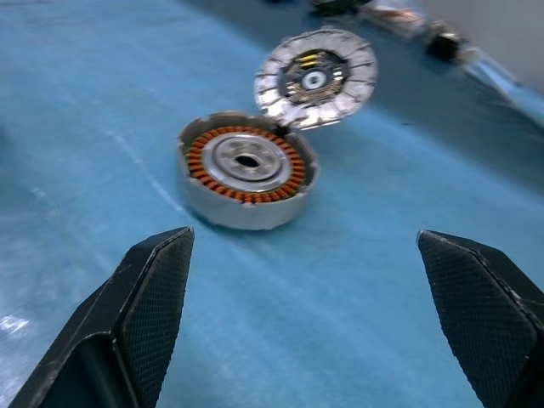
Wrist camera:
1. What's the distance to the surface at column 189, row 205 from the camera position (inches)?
about 9.0 inches
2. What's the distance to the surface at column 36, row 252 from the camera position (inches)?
about 7.1 inches
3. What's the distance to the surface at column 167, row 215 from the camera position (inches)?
about 8.6 inches
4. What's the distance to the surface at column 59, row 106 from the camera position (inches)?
about 10.6 inches
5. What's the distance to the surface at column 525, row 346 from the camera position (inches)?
about 2.4 inches
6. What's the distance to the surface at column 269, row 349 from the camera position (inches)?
about 6.9 inches
